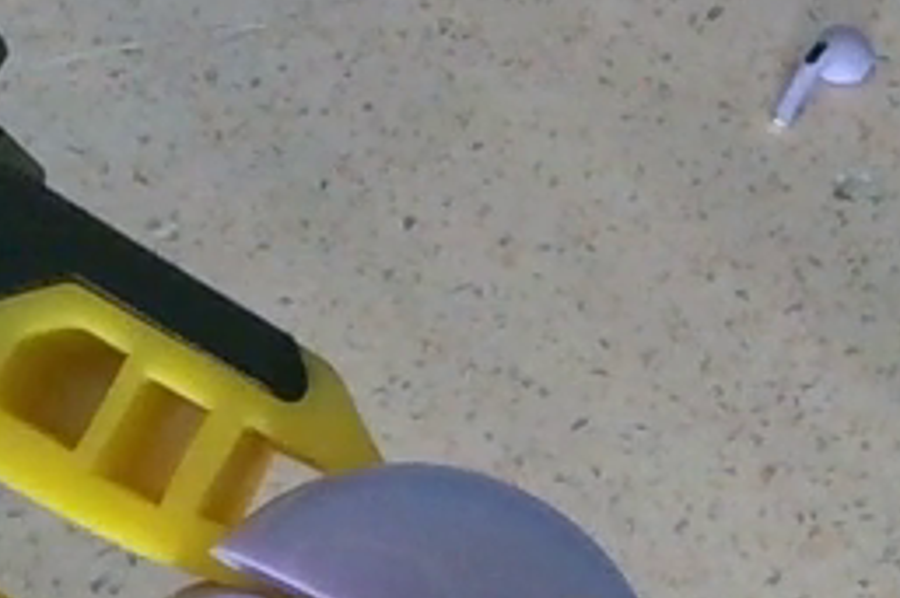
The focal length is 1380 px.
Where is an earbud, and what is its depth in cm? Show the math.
Position in the image: (845, 57)
Endpoints: (783, 92), (867, 42)
Size in the image = √((867 − 783)² + (92 − 42)²) = 98 px
Actual size ≈ 2.6 cm
Distance = focal length × actual size ÷ size in the image = 1380 × 2.6 ÷ 98 = 36.6 cm
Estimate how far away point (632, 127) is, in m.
0.379
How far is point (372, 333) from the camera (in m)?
0.367
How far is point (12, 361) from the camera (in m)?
0.128
